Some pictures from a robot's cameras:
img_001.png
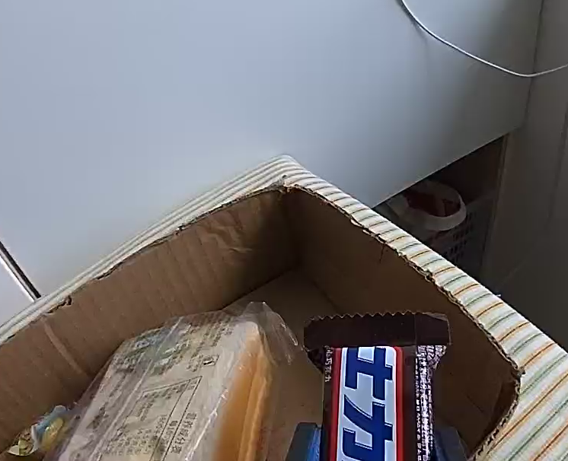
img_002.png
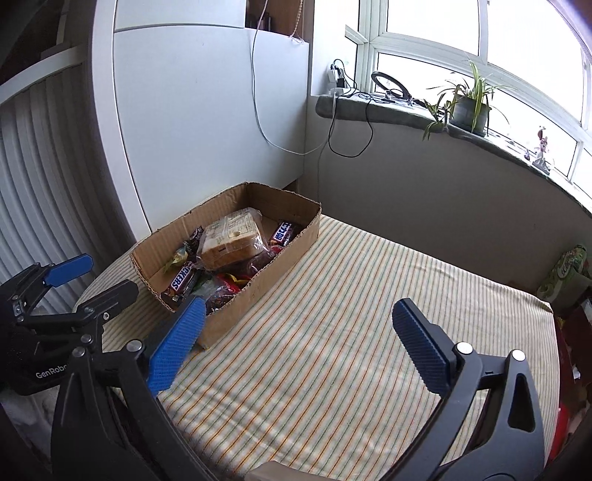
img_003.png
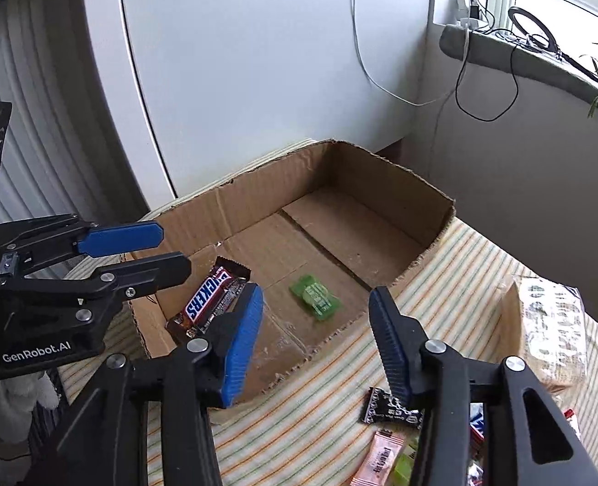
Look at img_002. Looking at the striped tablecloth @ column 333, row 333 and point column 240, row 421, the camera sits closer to point column 240, row 421.
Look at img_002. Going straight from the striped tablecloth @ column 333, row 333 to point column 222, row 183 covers 17.0 in.
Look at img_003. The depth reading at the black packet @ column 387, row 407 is 6.7 in.
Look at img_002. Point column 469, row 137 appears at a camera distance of 19.0 in.
